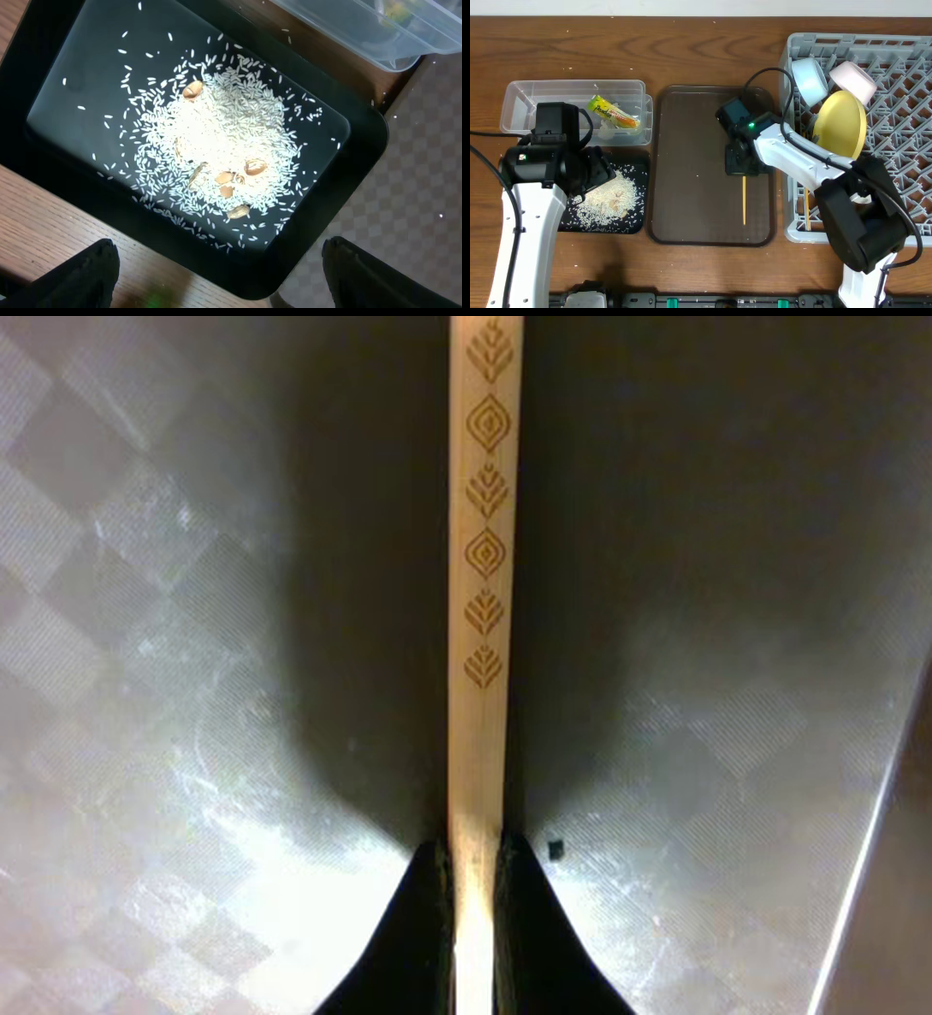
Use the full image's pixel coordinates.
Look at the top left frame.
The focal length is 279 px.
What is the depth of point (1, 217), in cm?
26.1
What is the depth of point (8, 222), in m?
0.262
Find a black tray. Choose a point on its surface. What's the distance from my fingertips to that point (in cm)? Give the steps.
Where the fingertips would meet: pixel (215, 252), depth ≈ 9.5 cm
Black tray: pixel (1, 128), depth ≈ 22.1 cm
Ahead = object depth - fingertip depth = 22.1 - 9.5 = 12.6 cm
Right of the fingertips ≈ -17.3 cm
Down from the fingertips ≈ -5.5 cm
Total distance = √(ahead² + right² + down²) = √(12.6² + (-17.3)² + (-5.5)²) = 22.1 cm
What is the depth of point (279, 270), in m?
0.242
